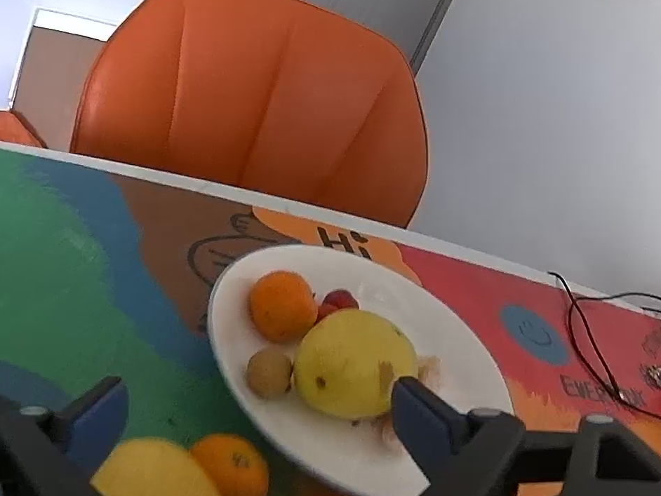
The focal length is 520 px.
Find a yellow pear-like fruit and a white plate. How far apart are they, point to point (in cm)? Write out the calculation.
Yellow pear-like fruit: at (351, 358), depth ~ 25.6 cm
White plate: at (344, 454), depth ~ 26.5 cm
Offset across the image ~ 5.5 cm
Depth offset = 26.5 - 25.6 = 0.9 cm
Total distance = sqrt(offset across the image**2 + depth offset**2) = sqrt(5.5**2 + 0.9**2) = 5.6 cm
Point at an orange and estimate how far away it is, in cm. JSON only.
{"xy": [231, 460], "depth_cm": 21.1}
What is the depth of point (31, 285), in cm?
29.4
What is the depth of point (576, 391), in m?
0.420
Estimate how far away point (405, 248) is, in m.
0.514
